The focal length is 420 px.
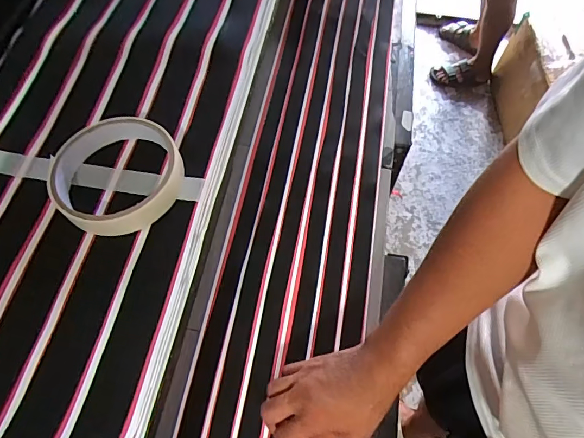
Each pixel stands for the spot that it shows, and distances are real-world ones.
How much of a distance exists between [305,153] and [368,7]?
1.246 feet

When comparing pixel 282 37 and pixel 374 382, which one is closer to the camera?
pixel 374 382

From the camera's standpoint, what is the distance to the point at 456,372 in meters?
0.517

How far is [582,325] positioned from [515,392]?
113mm

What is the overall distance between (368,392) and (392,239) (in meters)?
1.118

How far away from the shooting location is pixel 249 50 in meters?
0.360

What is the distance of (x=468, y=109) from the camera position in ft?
5.763

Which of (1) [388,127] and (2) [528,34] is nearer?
(1) [388,127]

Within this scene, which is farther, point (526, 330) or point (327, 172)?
point (327, 172)

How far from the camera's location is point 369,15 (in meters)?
0.870

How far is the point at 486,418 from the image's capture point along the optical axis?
45.2cm

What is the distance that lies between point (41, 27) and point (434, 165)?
1436mm

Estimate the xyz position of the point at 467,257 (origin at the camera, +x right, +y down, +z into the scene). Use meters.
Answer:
(0.150, 0.033, 0.361)

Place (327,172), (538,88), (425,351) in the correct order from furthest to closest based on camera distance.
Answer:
1. (538,88)
2. (327,172)
3. (425,351)

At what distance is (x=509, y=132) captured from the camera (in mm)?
1573

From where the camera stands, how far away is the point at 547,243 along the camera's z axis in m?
0.323

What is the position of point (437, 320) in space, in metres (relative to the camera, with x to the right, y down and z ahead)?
(0.135, 0.094, 0.390)

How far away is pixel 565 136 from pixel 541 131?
21mm

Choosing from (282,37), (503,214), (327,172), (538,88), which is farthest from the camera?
(538,88)

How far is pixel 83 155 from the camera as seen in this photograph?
0.306 metres

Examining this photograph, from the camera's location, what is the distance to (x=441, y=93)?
5.889 ft

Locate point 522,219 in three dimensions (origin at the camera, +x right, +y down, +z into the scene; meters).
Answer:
(0.182, 0.001, 0.331)

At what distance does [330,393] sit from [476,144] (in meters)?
1.499
